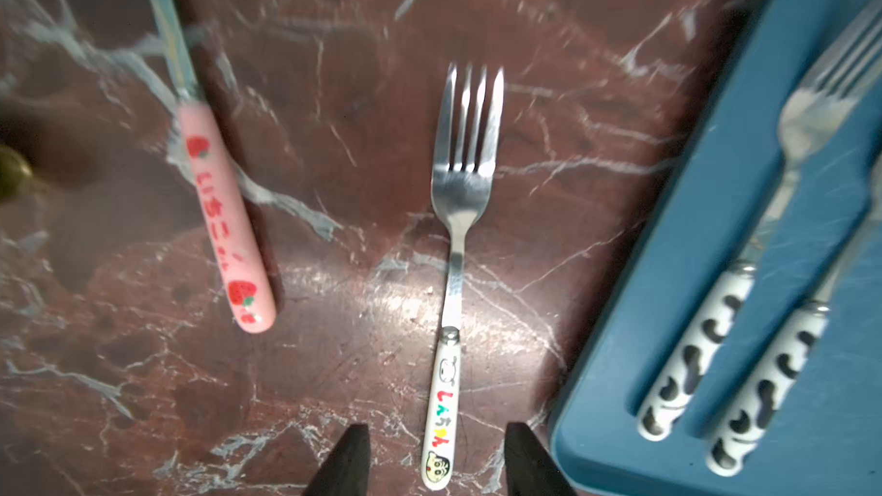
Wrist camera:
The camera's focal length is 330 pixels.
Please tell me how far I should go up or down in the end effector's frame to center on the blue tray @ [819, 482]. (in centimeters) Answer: For the arm to point straight at the blue tray @ [819, 482], its up/down shift in gripper coordinates is 10.5 cm down.
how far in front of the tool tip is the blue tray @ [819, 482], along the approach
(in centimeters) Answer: Estimated 4.7 cm.
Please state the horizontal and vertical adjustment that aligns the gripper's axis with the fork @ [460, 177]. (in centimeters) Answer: The alignment correction needed for the fork @ [460, 177] in the tool frame is 0.9 cm to the right and 5.5 cm up.
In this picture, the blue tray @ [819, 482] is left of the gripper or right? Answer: right
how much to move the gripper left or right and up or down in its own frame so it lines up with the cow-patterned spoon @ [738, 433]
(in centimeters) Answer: You'd move 13.9 cm to the right and 4.9 cm down.
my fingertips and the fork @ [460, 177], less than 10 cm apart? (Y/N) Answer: Y
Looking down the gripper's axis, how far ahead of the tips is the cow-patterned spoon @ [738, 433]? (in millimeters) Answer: About 36 mm, forward only.
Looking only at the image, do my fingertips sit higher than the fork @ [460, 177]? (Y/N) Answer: N.
